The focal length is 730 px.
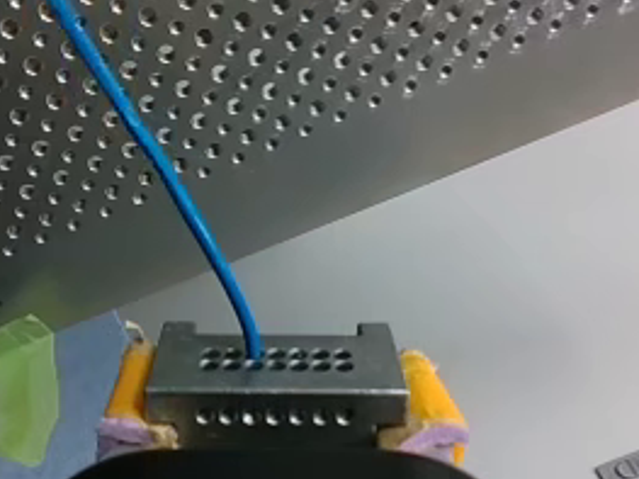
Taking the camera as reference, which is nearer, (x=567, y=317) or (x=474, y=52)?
(x=474, y=52)

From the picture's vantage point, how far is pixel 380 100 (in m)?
0.403

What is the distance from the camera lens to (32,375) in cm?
45.0

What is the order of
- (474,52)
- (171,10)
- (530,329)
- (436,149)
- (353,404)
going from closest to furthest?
(353,404)
(171,10)
(474,52)
(436,149)
(530,329)

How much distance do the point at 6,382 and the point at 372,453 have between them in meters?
0.433

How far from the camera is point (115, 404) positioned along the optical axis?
11.3cm

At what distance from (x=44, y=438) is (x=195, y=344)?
0.348 m

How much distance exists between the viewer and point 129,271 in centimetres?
43.3

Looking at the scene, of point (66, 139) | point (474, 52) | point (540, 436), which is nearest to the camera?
point (66, 139)

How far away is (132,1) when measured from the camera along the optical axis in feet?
1.111

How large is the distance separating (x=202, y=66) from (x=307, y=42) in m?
0.054

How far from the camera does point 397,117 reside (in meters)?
0.411

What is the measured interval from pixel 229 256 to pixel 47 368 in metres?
0.135

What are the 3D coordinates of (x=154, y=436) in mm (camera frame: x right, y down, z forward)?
(-25, 30, 109)

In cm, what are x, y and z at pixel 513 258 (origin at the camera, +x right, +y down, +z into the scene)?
(22.9, 2.3, 88.4)

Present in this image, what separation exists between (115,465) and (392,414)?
0.046 meters

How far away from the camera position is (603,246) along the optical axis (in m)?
0.878

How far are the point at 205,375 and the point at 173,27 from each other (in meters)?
0.275

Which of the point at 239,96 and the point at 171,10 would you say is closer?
the point at 171,10

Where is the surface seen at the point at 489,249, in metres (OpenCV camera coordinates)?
(0.202, 0.012, 0.890)

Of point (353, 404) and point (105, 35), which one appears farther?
point (105, 35)

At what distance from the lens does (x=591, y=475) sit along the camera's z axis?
75.0cm

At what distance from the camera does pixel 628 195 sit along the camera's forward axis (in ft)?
2.980
